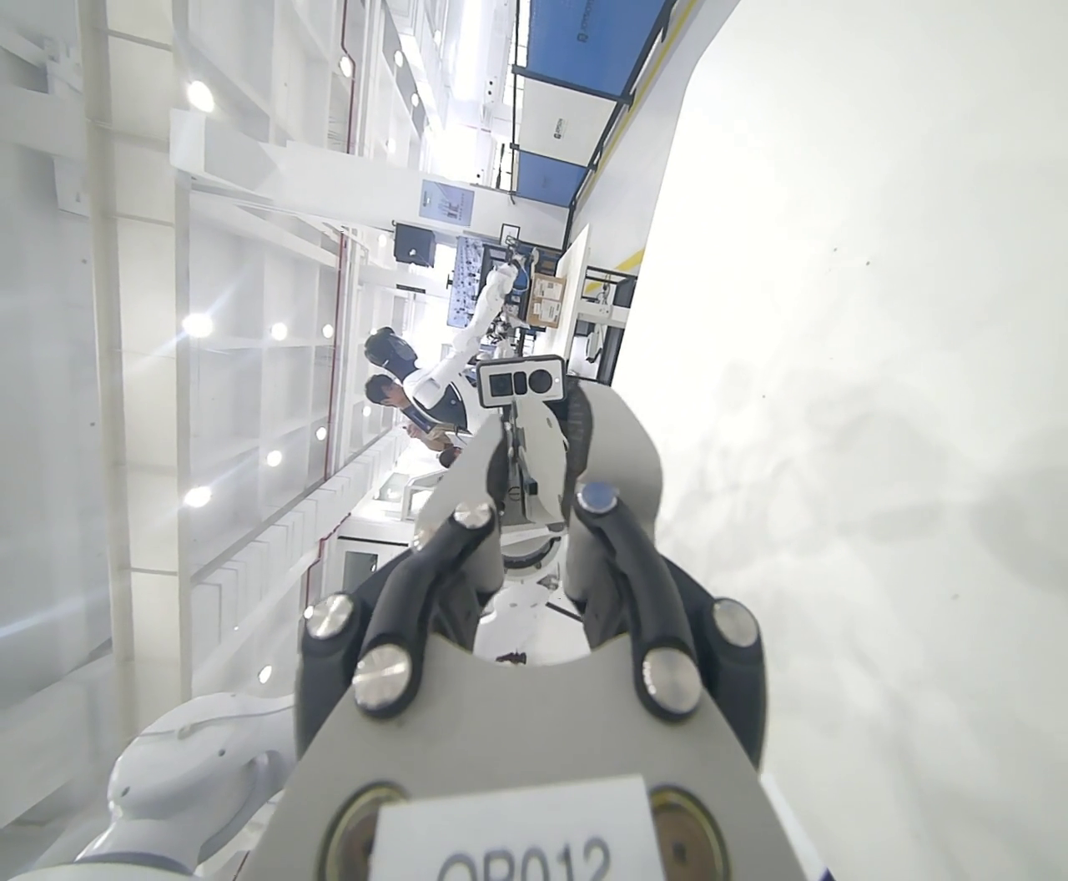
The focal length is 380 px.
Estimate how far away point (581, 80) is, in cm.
264.8
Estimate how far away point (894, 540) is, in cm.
16.1
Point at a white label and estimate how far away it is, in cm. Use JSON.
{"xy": [591, 830], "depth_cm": 4.5}
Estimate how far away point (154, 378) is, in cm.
250.5
